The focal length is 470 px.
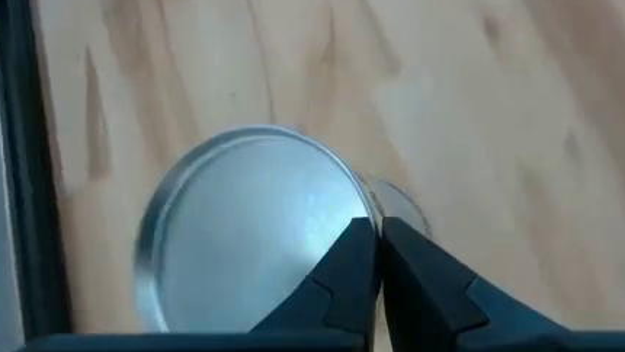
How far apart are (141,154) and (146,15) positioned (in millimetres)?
105

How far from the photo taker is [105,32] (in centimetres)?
34.9

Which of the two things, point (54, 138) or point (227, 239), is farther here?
point (54, 138)

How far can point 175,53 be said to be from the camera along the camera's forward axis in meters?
0.322

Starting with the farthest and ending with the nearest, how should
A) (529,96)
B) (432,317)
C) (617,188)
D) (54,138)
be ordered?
1. (54,138)
2. (529,96)
3. (617,188)
4. (432,317)

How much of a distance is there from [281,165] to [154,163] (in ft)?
0.681

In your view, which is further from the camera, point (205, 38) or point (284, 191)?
point (205, 38)

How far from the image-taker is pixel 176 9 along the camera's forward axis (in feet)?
1.081

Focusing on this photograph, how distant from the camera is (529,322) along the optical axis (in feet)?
0.199

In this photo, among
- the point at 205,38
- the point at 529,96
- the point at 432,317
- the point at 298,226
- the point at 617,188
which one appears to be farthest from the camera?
the point at 205,38

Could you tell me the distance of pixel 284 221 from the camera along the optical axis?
0.402 ft

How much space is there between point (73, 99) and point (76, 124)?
0.020 metres

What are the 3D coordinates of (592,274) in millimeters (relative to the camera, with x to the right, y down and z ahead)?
(129, 45, 212)

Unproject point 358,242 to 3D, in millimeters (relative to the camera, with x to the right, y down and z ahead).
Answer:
(9, 13, 92)

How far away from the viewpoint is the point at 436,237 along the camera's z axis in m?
0.239

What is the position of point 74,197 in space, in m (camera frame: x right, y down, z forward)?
(-0.162, 0.014, 0.328)

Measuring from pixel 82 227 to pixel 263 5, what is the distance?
0.190 metres

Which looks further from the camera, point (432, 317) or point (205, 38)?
point (205, 38)

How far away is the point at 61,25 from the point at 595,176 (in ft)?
1.246

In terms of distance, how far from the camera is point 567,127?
22.7 cm

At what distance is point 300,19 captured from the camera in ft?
0.961

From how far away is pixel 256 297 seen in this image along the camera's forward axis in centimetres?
12.3

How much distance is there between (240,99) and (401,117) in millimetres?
103
